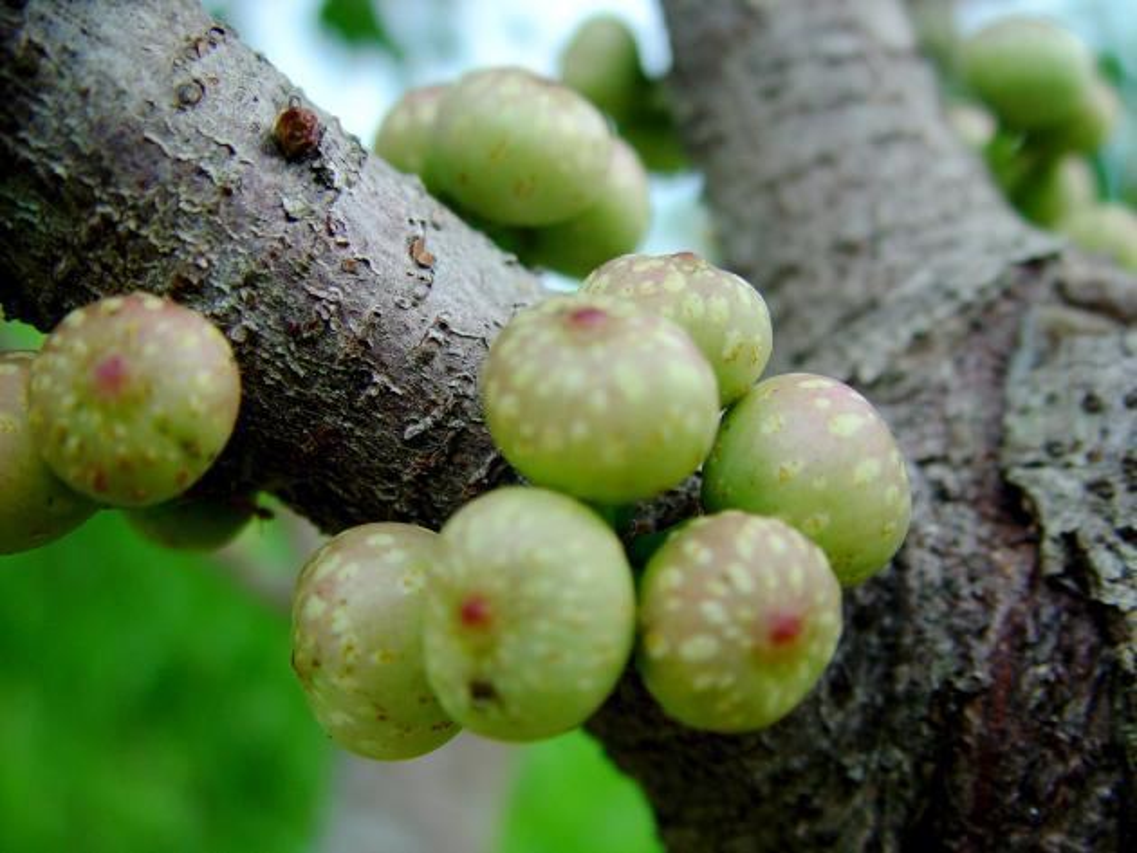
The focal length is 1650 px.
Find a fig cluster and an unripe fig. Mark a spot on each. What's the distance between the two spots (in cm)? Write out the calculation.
Fig cluster: at (591, 572), depth: about 7.7 cm
Unripe fig: at (527, 615), depth: about 7.7 cm
Offset in the image plane: about 0.4 cm
Depth offset = 7.7 - 7.7 = 0.0 cm
Distance = sqrt(offset in the image plane^2 + depth offset^2) = sqrt(0.4^2 + 0.0^2) = 0.4 cm
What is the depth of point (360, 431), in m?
0.096
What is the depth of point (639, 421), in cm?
7.8
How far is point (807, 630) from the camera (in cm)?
8.0
